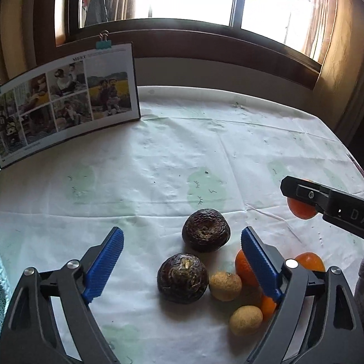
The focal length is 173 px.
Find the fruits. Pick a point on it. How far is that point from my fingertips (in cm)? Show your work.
Where the fingertips would meet: pixel (181, 229), depth ≈ 13.1 cm
Fruits: pixel (205, 234), depth ≈ 13.9 cm
Forward = object depth - fingertip depth = 13.9 - 13.1 = 0.8 cm
Right of the fingertips ≈ 2.1 cm
Down from the fingertips ≈ 0.7 cm
Total distance = √(forward² + right² + down²) = √(0.8² + 2.1² + 0.7²) = 2.4 cm
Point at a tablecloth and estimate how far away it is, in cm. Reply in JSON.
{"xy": [154, 156], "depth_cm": 22.2}
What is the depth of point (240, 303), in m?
0.12
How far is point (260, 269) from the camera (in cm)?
7.9
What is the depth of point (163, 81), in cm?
56.3
